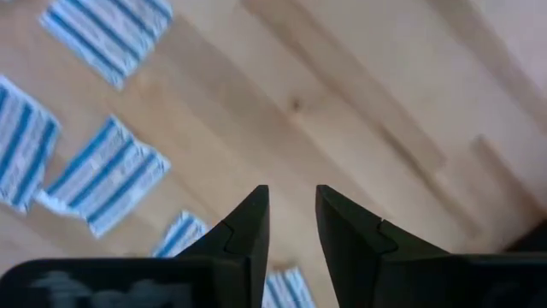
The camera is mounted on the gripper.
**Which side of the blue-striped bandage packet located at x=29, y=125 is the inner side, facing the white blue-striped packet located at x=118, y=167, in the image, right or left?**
right

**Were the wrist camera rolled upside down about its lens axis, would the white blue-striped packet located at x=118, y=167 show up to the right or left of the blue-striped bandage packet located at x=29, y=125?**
left

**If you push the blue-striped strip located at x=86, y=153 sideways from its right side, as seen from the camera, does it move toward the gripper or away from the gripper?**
away from the gripper

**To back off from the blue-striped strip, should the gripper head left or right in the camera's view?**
right

